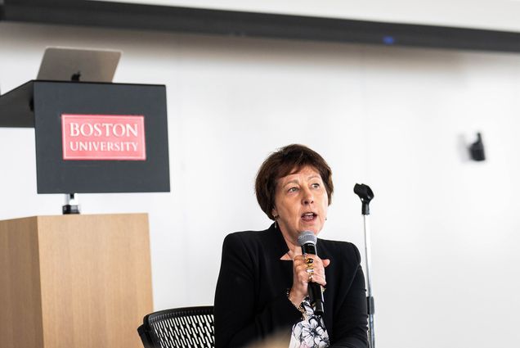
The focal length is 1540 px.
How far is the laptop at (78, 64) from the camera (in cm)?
592.4
